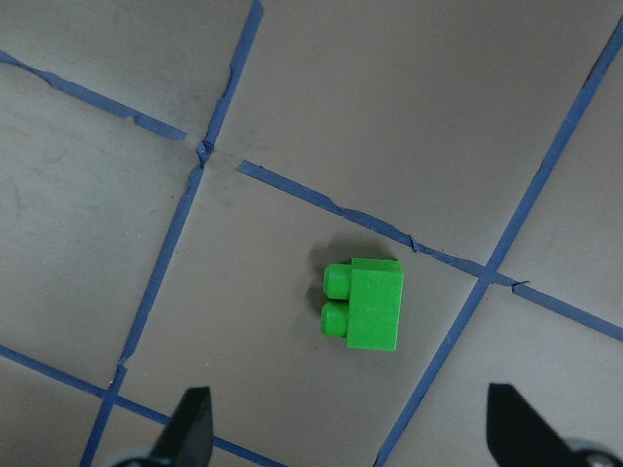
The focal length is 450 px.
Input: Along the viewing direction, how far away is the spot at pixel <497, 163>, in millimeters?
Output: 331 millimeters
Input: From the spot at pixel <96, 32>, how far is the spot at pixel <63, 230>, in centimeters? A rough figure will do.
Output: 16 centimeters
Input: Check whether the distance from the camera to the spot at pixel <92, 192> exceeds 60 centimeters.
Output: No
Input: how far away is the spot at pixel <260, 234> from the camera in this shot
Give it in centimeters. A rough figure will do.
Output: 36 centimeters
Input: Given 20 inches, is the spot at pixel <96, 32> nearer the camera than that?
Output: Yes
